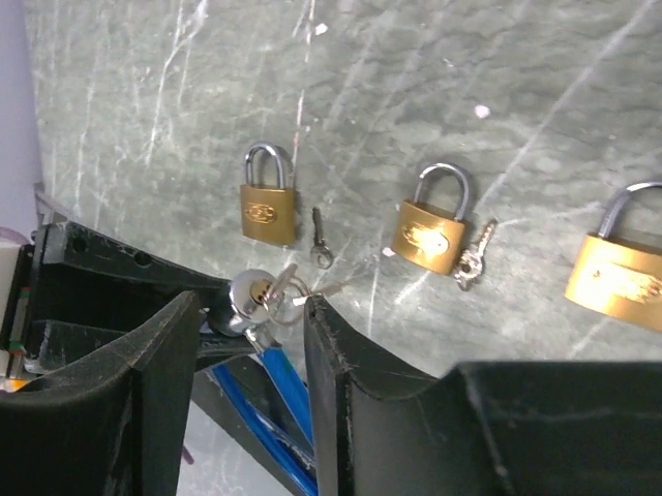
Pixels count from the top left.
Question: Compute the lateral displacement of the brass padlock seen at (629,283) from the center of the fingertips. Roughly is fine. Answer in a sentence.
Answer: To be in line with the brass padlock seen at (629,283), the fingertips should slide 6 inches right.

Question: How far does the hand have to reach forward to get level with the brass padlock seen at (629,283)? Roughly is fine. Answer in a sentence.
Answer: The approach-axis offset between the TCP and the brass padlock seen at (629,283) is 1 inch.

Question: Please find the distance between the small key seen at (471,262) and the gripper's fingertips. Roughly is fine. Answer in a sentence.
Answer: Right now, the small key seen at (471,262) is 6 inches from the gripper tips.

